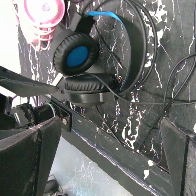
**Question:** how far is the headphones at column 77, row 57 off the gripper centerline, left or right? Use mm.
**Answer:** Roughly 76 millimeters left for the headphones at column 77, row 57.

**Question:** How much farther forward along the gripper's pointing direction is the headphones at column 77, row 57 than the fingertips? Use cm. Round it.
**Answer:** Around 22 centimeters forward.

